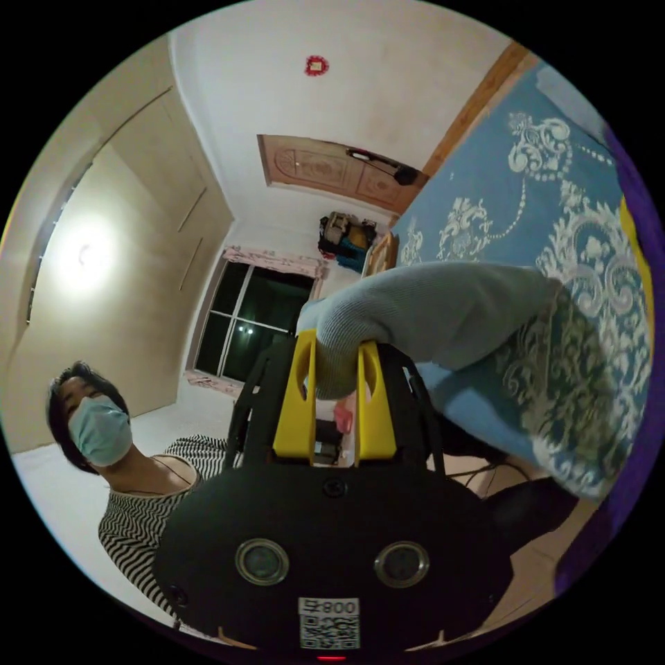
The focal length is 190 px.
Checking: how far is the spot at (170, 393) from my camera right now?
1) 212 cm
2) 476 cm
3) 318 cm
3
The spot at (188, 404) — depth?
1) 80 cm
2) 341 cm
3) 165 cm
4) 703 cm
2
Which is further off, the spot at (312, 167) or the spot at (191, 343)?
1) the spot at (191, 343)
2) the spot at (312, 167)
1
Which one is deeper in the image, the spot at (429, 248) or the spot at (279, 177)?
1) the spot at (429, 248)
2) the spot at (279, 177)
2
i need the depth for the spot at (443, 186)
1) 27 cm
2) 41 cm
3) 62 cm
3
